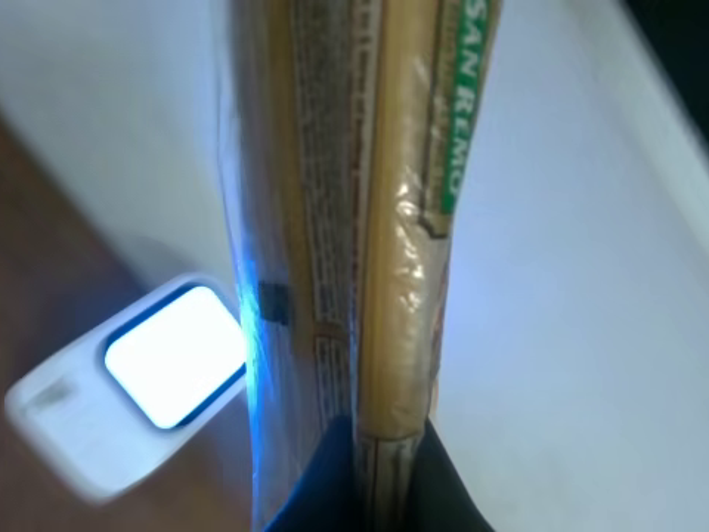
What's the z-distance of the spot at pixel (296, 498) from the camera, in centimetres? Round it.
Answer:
6 centimetres
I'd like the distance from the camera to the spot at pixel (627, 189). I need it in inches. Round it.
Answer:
11 inches
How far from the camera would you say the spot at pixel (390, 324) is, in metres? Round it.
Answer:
0.07 metres
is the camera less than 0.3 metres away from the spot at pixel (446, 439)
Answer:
No
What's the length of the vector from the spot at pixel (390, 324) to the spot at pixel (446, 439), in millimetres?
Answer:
370 millimetres
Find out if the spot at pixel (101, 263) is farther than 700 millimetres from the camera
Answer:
No
